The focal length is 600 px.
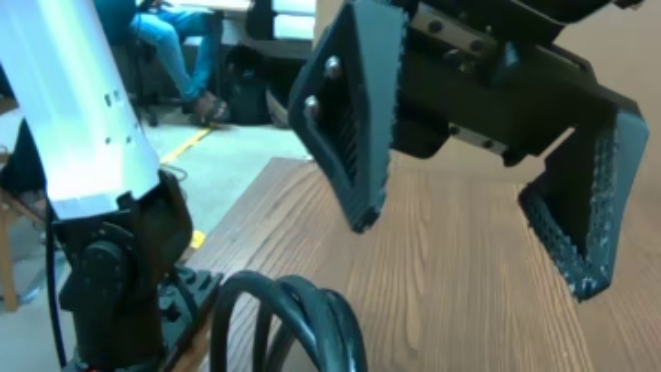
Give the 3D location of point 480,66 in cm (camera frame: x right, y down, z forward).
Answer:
(6.3, -5.0, 24.7)

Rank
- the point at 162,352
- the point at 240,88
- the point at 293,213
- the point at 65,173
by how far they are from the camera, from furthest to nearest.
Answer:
1. the point at 240,88
2. the point at 293,213
3. the point at 162,352
4. the point at 65,173

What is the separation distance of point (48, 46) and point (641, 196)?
877 mm

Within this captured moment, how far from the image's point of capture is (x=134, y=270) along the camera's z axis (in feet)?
1.358

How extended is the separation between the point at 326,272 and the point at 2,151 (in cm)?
190.0

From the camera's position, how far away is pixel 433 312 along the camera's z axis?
1.975ft

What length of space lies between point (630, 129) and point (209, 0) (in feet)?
12.569

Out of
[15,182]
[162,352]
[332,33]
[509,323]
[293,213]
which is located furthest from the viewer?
[15,182]

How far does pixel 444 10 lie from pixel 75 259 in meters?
0.307

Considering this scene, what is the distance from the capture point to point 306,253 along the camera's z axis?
2.306 feet

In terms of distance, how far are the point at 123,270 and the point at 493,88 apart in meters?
0.278

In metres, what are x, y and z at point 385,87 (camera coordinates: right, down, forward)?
(0.019, -0.033, 0.199)

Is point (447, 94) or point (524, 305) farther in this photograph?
point (524, 305)

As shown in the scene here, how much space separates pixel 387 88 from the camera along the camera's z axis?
0.199m

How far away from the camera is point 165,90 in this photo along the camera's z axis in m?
3.847

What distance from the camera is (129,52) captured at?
3.719 m

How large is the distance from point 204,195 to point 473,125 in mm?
2609

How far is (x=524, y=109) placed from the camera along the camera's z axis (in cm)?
25.0

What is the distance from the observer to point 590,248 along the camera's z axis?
0.224 metres

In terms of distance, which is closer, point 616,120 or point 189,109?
point 616,120

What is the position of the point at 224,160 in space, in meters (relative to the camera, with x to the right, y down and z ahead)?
(-0.558, -0.134, 3.218)

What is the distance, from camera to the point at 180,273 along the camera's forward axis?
598mm

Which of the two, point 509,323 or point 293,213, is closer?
point 509,323
